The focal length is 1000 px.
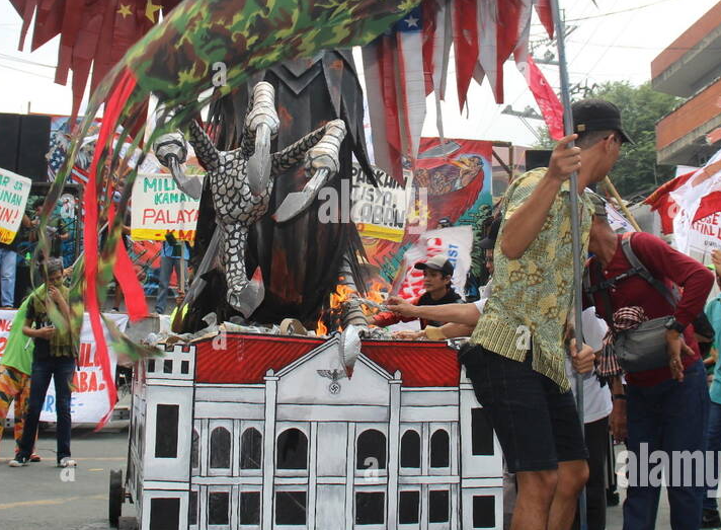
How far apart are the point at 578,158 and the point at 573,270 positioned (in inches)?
21.8

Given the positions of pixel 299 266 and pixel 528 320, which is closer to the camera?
pixel 528 320

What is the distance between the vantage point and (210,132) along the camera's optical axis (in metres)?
5.89

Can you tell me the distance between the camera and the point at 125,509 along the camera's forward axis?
608 centimetres

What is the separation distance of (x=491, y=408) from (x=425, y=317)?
0.83 metres

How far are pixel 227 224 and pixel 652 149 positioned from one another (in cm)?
3662

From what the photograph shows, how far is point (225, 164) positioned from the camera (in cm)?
498

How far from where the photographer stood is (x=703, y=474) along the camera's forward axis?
462 centimetres

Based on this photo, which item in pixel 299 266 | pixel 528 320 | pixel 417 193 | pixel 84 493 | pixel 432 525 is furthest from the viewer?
pixel 417 193

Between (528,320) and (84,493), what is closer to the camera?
(528,320)

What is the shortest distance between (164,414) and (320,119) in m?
1.97

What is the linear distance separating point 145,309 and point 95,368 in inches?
352

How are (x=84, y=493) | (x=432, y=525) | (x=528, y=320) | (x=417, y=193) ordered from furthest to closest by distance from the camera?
(x=417, y=193), (x=84, y=493), (x=432, y=525), (x=528, y=320)

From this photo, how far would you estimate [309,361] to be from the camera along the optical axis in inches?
172

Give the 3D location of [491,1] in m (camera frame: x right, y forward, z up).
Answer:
(0.70, 5.29, 1.40)

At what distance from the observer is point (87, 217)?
154 inches

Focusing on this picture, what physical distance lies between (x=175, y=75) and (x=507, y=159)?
27240mm

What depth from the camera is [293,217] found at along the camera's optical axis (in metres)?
5.12

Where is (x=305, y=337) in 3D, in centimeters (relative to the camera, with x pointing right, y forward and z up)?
(-25, 445, -32)

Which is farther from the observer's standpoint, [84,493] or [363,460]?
[84,493]

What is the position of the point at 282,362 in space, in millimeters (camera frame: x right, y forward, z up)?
(-341, 4357, -423)

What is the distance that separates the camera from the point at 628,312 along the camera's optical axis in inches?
183

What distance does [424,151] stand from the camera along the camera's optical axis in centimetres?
654
